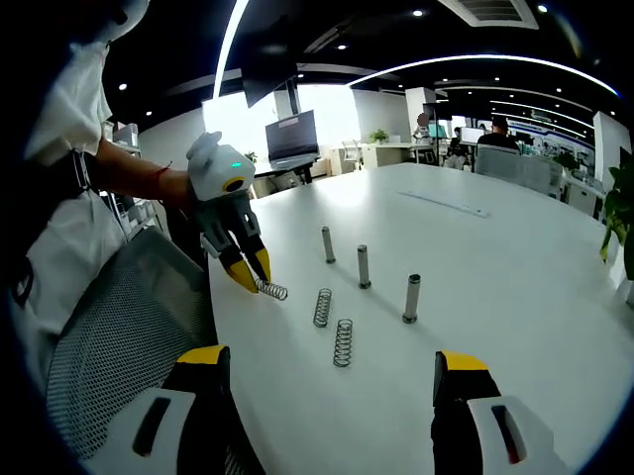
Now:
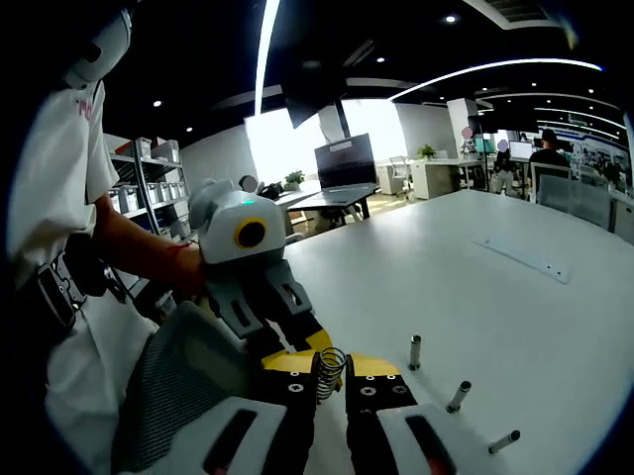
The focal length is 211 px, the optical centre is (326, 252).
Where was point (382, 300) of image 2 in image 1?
[312, 229]
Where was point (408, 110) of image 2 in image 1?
[365, 96]
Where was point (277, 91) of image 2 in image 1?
[237, 75]
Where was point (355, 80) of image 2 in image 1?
[314, 66]
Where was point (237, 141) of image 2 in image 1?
[194, 123]
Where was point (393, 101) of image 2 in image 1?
[351, 87]
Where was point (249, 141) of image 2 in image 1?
[204, 123]
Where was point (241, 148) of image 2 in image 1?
[197, 130]
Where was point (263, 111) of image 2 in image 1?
[220, 94]
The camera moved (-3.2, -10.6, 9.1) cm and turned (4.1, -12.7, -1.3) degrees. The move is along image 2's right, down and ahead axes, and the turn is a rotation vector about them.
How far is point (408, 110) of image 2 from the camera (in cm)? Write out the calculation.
In image 1: (365, 96)
Lens distortion: too large to triangulate
Depth by eye ≈ 402.4 cm
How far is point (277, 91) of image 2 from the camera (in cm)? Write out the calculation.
In image 1: (237, 75)
Lens distortion: too large to triangulate
Depth by eye ≈ 294.7 cm
